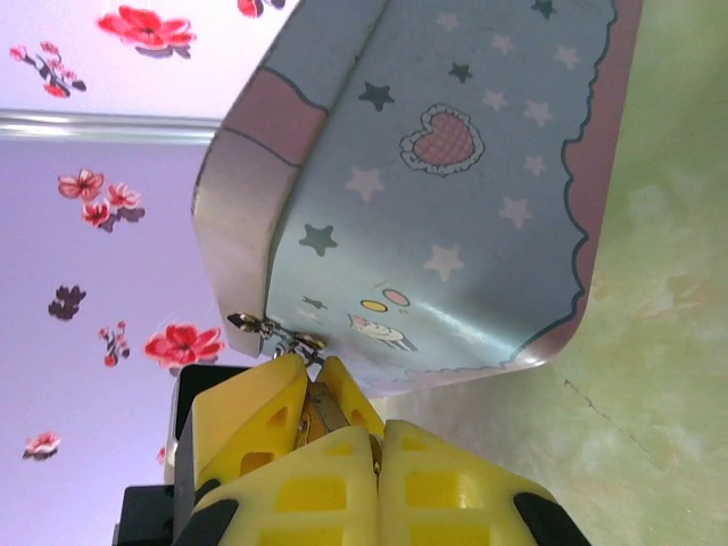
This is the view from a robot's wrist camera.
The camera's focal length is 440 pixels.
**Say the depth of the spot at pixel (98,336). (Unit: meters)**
0.682 meters

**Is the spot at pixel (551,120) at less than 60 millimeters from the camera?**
Nope

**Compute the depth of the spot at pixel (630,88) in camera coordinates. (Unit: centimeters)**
13.3 centimeters

